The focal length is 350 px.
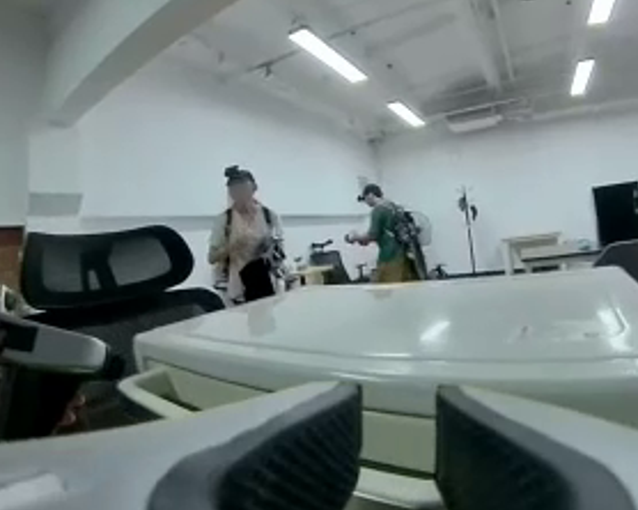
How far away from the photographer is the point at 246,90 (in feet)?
12.79

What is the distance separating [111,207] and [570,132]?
6.07 m

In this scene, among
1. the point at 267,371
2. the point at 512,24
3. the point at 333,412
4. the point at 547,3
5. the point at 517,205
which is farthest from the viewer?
the point at 517,205

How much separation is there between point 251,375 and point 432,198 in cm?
575.3

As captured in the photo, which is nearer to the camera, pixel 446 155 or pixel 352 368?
pixel 352 368

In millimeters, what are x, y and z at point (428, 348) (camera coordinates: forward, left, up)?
(196, -63, -56)

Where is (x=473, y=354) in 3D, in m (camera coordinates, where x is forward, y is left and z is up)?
(0.172, -0.081, -0.056)

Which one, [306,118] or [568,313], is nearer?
[568,313]

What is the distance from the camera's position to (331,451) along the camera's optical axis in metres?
0.10

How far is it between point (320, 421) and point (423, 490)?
2.76 inches

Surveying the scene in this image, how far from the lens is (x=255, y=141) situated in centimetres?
402.9

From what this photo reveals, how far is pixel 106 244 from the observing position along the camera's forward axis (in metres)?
0.73

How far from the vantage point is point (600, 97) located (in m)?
3.88

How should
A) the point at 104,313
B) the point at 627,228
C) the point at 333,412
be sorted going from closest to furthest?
the point at 333,412 → the point at 104,313 → the point at 627,228

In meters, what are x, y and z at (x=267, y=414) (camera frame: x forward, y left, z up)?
(0.087, 0.014, -0.041)

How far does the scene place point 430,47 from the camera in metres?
3.65

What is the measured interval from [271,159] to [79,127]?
7.231 feet

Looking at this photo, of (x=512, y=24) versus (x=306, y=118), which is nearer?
(x=512, y=24)

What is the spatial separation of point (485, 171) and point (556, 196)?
123.7cm

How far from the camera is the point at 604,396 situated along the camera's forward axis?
108 millimetres

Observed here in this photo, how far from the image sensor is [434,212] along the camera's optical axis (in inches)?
218.89

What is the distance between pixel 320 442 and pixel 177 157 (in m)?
3.60

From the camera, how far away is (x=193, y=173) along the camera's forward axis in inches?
134.32
